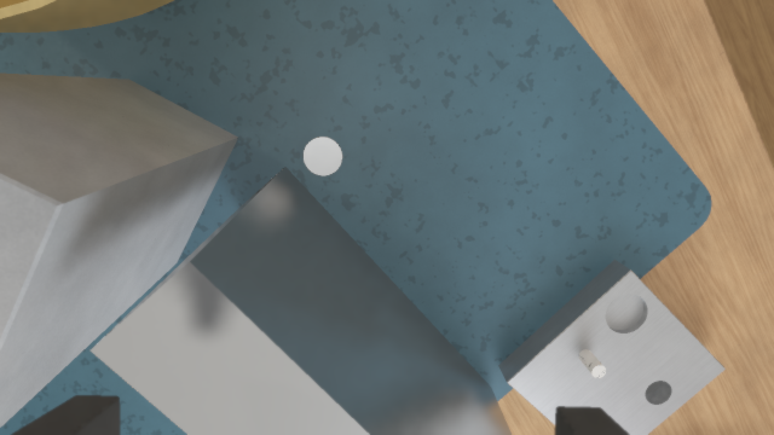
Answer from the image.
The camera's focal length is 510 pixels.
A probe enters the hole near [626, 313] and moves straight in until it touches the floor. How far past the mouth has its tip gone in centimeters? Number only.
0.5
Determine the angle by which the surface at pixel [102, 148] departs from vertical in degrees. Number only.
0
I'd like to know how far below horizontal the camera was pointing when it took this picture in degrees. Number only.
76
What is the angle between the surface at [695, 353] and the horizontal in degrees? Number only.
0
